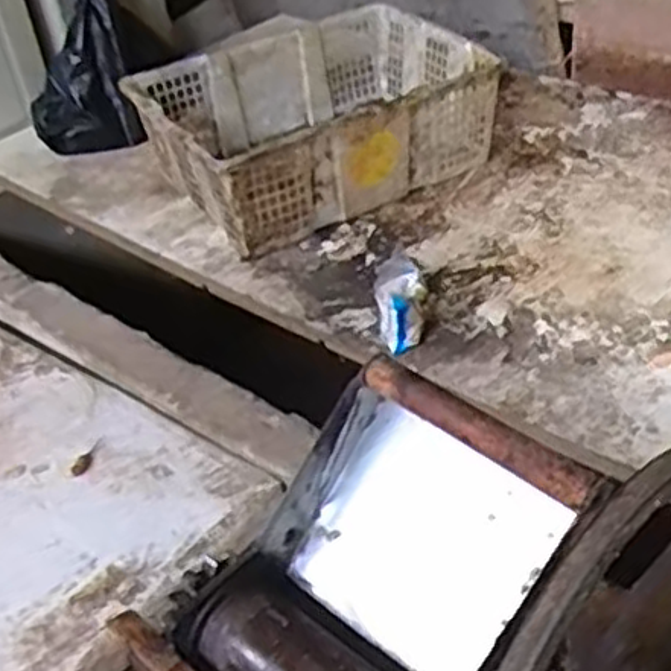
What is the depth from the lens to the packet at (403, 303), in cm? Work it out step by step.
Edges: (394, 251), (408, 351)
Real size parallel to the image plane ≈ 12.2 cm
Apparent size = sqrt((408 - 394)^2 + (351 - 251)^2) = 101 px
Focal length ≈ 920 px
Depth = focal length * real size / apparent size = 920 * 12.2 / 101 = 111.1 cm
